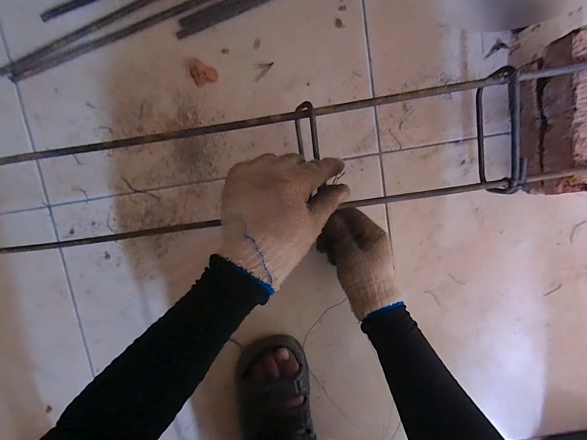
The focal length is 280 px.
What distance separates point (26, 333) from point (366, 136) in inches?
23.94

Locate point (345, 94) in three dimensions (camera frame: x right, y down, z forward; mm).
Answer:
(75, -180, 398)

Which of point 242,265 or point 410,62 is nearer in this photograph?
point 242,265

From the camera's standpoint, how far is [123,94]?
1.268 feet

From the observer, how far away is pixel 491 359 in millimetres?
449

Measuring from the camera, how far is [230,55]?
392 mm

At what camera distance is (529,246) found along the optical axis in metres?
0.430

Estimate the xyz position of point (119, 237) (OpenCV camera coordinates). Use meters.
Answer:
(-0.191, 0.019, 0.304)

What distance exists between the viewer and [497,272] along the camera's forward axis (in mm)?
436

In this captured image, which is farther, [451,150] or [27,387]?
[27,387]

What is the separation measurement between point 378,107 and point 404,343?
314 mm

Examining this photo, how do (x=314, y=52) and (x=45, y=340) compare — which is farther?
(x=45, y=340)

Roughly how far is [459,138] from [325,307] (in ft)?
1.051

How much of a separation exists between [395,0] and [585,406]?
702 millimetres

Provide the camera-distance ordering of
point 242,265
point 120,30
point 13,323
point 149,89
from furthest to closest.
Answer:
point 13,323 > point 149,89 > point 120,30 > point 242,265

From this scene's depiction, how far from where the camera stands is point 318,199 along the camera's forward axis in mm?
273

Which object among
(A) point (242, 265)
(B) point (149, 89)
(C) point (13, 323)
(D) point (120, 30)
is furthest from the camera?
(C) point (13, 323)

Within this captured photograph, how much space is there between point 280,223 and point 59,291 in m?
0.402

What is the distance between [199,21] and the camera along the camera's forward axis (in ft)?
1.263

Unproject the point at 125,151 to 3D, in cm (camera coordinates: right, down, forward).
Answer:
(-24.7, -10.1, 40.8)

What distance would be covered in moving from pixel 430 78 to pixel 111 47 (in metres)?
0.434

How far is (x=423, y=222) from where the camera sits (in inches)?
16.72

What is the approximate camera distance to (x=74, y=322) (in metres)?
0.424
